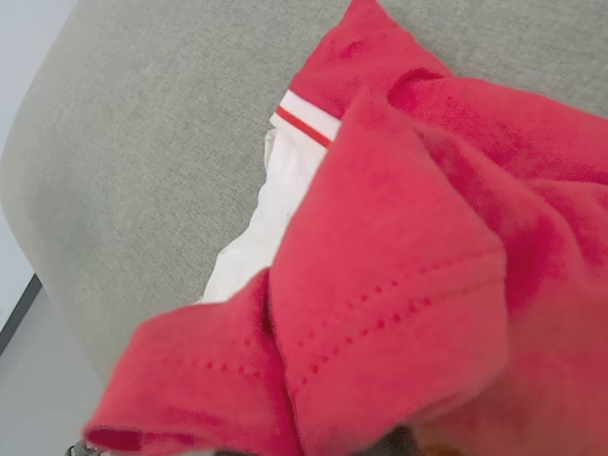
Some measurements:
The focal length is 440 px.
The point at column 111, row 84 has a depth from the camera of 35cm.
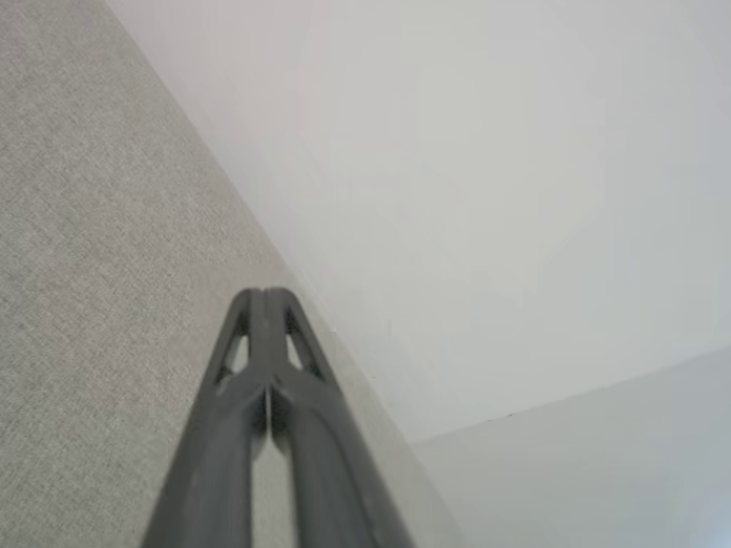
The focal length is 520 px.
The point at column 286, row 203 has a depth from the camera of 65cm.
